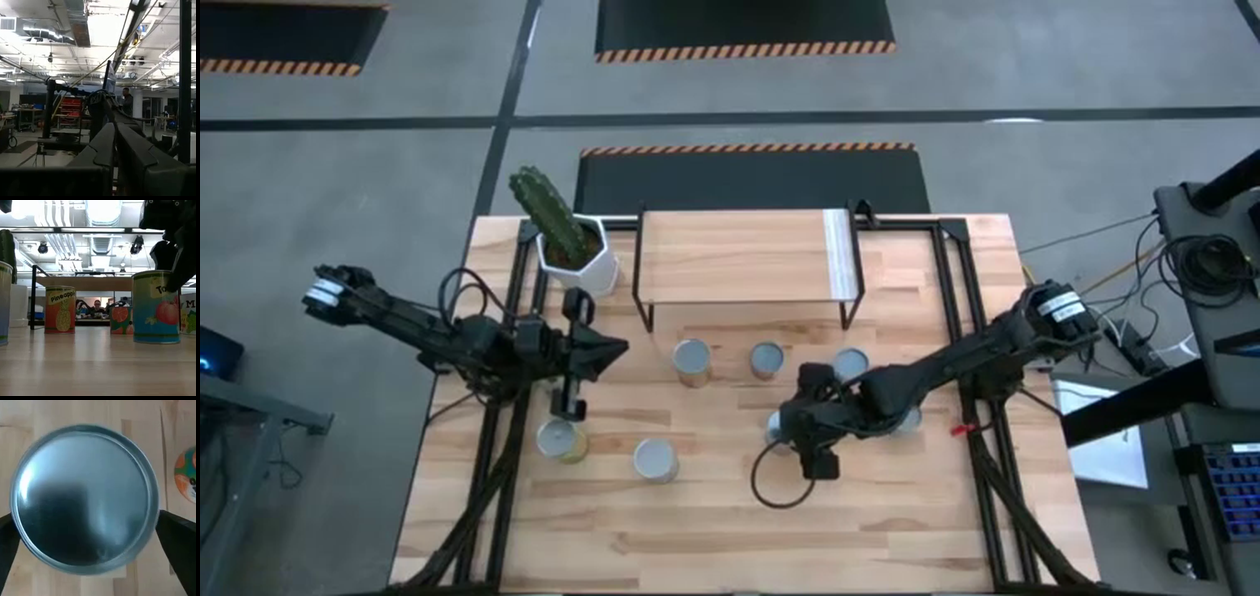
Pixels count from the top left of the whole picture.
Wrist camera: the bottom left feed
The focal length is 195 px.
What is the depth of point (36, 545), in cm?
8.8
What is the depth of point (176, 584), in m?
0.187
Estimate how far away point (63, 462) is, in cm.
9.3
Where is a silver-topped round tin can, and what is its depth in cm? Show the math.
Pixel: (84, 498)
Edge pixels: (84, 425), (84, 574)
Apparent size = 574 - 425 = 149 px
Actual size ≈ 7.0 cm
Distance from the camera = focal length * actual size / apparent size = 195 * 7.0 / 149 = 9.2 cm
